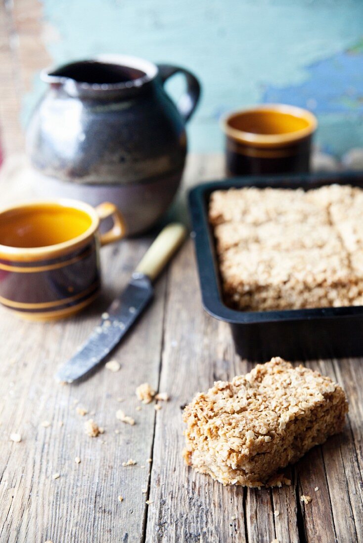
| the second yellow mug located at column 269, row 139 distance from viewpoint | 75 cm |
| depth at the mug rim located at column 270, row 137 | 75 cm |
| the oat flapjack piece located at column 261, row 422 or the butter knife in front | the oat flapjack piece |
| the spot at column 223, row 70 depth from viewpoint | 88 cm |
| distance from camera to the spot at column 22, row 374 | 58 cm |
